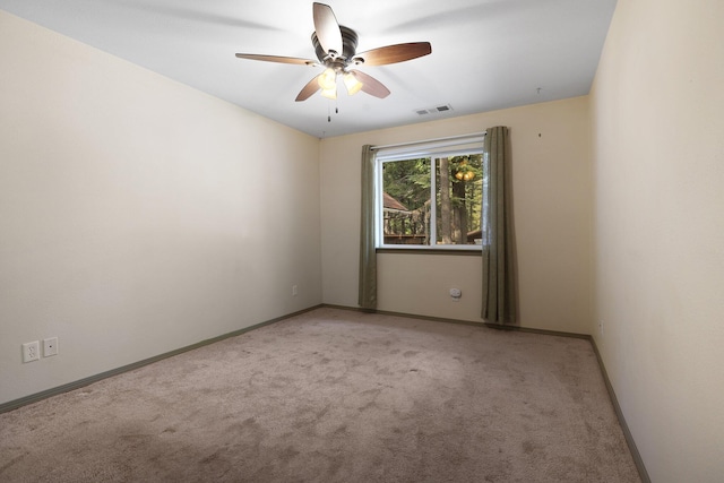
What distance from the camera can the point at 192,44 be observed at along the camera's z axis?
8.07 feet

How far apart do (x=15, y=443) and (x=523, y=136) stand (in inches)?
181

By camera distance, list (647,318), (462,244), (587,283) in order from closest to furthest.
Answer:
(647,318) → (587,283) → (462,244)

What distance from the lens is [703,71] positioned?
0.93 metres

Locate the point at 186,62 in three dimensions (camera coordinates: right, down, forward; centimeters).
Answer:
(-142, -144, 272)

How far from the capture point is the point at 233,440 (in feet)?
5.83

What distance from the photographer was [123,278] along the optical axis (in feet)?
8.79

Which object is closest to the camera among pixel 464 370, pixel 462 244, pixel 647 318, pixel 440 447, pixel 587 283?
pixel 647 318

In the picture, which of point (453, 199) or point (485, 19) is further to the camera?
point (453, 199)

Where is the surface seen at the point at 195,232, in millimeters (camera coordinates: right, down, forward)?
(-1607, -87, 3246)

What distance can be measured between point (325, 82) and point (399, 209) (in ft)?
8.36

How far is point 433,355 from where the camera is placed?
3.01 meters

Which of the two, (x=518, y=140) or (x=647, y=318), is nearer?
(x=647, y=318)

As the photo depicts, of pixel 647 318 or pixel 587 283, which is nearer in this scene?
pixel 647 318

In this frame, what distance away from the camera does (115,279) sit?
2.62 metres

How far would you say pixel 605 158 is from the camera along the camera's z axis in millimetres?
2420

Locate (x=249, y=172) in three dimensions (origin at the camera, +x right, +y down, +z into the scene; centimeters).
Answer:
(-128, -78, 382)

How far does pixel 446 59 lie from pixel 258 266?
2.85m

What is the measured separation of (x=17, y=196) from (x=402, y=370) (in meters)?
2.89

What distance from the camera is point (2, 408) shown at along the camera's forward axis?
206 centimetres

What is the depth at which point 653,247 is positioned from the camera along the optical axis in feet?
4.41

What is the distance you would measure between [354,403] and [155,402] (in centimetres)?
129

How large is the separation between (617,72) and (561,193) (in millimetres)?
1678
